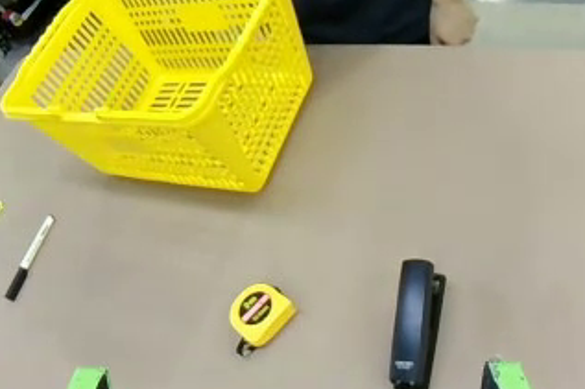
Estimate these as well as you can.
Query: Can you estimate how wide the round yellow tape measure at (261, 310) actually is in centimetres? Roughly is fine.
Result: About 6 centimetres, judging by the image.
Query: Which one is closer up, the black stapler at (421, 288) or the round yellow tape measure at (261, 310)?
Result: Looks like the black stapler.
